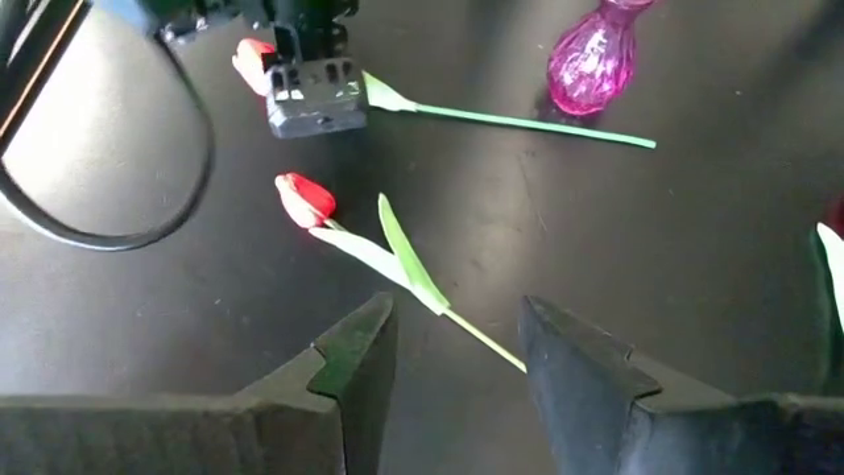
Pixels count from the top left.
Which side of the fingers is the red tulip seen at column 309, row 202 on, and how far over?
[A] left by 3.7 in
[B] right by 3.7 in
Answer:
[A]
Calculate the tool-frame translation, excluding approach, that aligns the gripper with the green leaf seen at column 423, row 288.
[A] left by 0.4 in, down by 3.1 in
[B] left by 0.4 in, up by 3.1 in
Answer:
[A]
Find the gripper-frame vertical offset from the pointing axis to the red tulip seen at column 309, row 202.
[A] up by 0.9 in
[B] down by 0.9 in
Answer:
[B]
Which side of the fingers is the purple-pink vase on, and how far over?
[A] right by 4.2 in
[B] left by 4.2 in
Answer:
[A]
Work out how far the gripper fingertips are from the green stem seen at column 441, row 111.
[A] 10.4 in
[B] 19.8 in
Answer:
[A]
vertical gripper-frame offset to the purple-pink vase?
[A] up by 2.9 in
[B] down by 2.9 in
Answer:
[A]
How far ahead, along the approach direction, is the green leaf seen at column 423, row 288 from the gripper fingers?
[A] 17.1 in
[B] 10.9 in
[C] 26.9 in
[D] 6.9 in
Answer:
[D]
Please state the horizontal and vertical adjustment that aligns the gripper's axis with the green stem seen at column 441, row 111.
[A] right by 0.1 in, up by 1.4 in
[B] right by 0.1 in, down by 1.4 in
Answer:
[A]
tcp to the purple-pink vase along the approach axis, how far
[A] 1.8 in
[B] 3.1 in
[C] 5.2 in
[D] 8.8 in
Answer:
[D]
